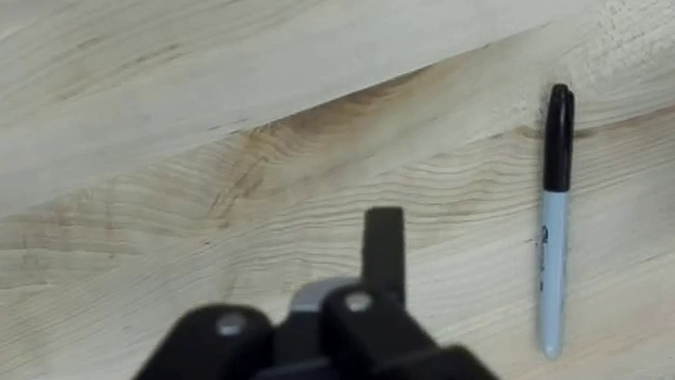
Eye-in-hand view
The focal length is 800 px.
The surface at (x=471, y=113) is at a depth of 37.9 cm.
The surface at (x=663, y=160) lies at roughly 37.2 cm from the camera.
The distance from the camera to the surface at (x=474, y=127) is 38.1 cm.
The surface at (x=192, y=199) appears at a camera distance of 40.8 cm.
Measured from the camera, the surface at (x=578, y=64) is 36.7 cm away.
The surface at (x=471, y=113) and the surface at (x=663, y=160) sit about 9.6 cm from each other.
